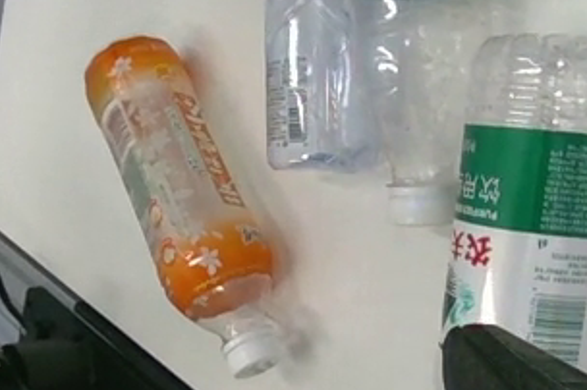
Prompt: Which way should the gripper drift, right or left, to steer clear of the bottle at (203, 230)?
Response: right

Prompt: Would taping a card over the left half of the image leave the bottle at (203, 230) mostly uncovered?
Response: no

